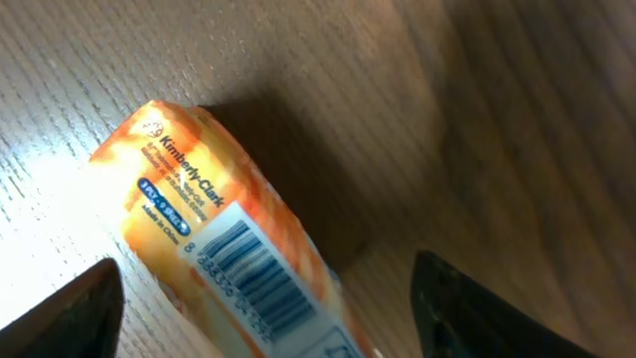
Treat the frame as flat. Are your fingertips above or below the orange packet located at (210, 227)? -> Below
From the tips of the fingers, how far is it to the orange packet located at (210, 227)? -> Roughly 2.3 cm
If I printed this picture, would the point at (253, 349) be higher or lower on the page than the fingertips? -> Lower
